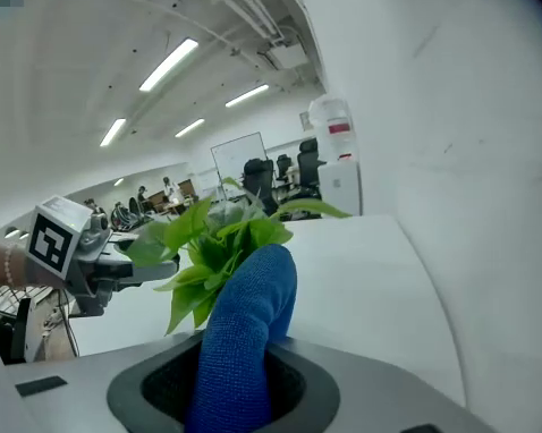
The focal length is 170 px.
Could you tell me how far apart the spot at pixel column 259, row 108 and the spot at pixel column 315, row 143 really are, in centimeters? 380.0
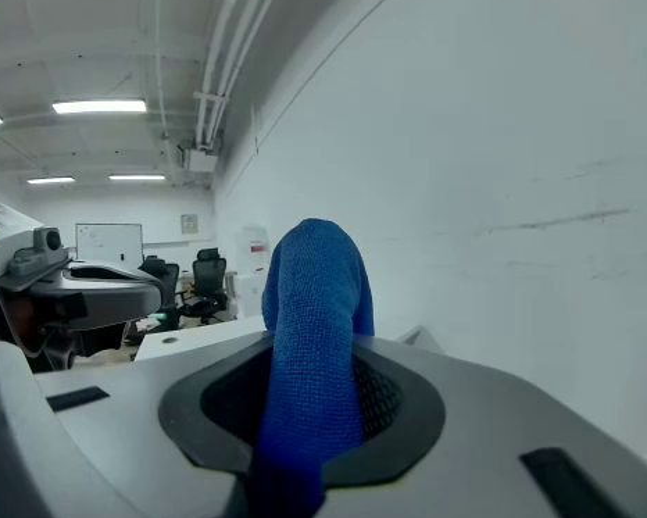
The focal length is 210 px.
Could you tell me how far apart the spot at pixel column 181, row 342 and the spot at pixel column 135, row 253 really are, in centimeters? 386.6
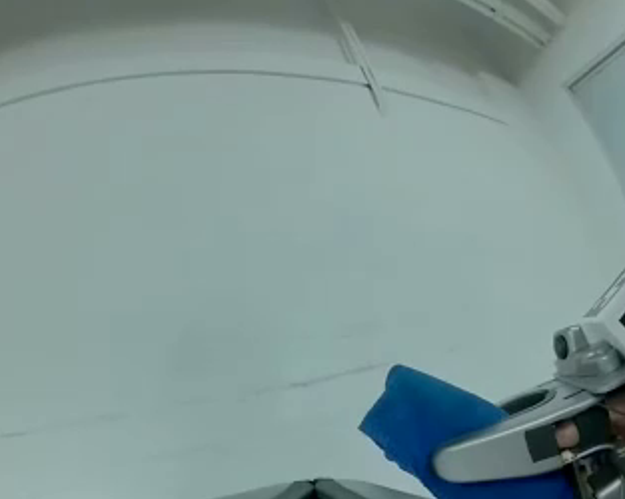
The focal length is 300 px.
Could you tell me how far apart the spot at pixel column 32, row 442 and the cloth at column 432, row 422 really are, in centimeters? 85.1
